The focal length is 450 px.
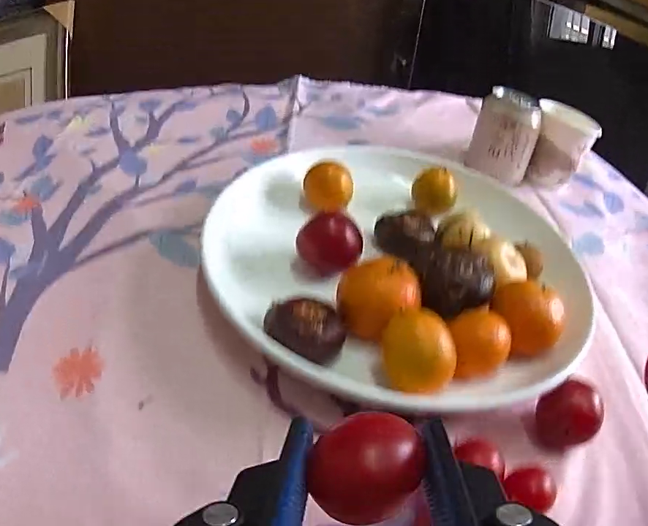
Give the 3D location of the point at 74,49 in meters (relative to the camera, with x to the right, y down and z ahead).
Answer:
(-0.623, -0.546, 0.903)

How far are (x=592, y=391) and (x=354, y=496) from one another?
0.166 meters

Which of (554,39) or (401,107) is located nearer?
(401,107)

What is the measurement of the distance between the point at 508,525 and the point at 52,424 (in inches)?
8.47

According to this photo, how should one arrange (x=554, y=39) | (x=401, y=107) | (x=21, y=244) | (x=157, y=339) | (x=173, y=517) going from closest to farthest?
(x=173, y=517) → (x=157, y=339) → (x=21, y=244) → (x=401, y=107) → (x=554, y=39)

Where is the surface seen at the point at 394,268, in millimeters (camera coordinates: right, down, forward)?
(37, 3, 235)

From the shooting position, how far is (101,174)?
0.367 meters

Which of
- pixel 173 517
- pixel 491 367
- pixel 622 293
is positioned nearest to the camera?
pixel 173 517

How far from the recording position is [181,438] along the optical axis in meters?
0.195

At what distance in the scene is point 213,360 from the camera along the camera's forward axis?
0.759 ft

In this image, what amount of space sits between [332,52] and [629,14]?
1005 mm

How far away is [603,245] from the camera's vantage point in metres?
0.367

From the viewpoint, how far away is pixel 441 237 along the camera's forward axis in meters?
0.304

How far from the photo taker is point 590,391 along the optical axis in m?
0.198

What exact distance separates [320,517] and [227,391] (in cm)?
7.9

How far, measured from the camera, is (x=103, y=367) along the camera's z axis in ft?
0.719

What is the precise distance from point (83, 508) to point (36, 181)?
31.5 cm

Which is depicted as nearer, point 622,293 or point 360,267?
point 360,267

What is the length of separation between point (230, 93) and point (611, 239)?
17.87 inches

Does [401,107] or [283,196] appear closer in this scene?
[283,196]

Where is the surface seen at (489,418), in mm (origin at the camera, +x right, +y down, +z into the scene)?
(89, 83, 220)

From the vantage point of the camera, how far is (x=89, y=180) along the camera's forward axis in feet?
1.173

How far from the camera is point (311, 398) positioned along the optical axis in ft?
0.721
